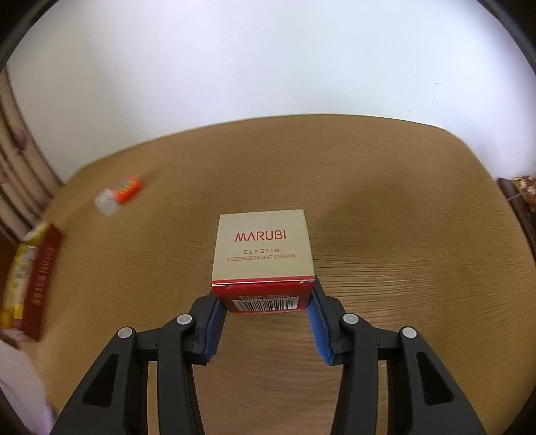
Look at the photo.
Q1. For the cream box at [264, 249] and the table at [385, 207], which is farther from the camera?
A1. The table

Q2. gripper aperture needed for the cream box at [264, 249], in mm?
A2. 45 mm

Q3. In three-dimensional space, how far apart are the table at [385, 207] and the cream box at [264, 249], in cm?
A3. 13.6 cm

